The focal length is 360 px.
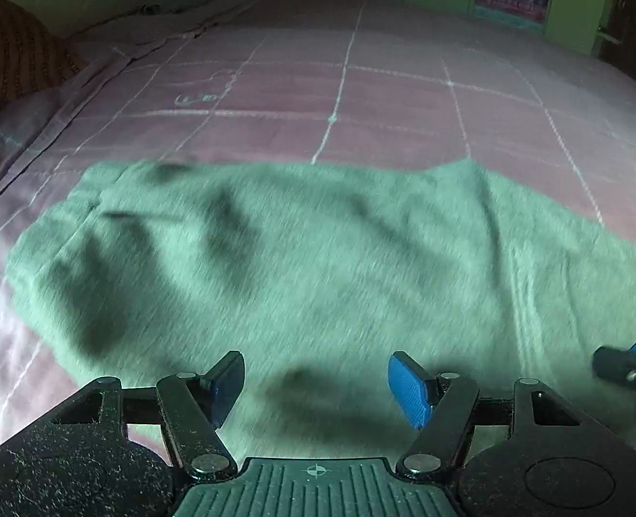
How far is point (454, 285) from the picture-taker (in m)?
0.223

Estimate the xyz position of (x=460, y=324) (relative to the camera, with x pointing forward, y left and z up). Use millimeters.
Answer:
(204, -87, -40)

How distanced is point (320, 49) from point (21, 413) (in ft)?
2.037

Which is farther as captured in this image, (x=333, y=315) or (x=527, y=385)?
(x=333, y=315)

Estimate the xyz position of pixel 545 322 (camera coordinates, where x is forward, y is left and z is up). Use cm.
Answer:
(20.6, -15.4, -4.2)

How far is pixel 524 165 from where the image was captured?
1.145 ft

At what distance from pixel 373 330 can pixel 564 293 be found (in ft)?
0.503

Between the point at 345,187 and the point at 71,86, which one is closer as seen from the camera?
the point at 345,187

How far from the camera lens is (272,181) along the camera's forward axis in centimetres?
23.6

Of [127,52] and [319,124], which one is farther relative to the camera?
[127,52]

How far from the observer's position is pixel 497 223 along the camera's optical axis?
0.262 meters

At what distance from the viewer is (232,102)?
420 mm

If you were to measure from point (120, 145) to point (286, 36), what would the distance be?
40.1cm

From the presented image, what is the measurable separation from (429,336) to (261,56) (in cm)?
51.2

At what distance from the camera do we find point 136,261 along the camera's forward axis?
0.654 ft

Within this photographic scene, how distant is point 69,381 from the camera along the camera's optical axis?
6.83 inches

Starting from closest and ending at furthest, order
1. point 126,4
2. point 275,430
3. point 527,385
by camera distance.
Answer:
point 527,385 < point 275,430 < point 126,4

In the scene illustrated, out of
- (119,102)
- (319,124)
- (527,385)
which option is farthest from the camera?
(119,102)

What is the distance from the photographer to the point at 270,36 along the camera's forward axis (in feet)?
1.913

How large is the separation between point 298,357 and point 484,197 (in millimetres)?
204

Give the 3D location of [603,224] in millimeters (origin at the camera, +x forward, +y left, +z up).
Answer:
(292, -305, 38)

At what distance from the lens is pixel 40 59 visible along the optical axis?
0.409 m

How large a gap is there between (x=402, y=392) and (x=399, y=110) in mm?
374
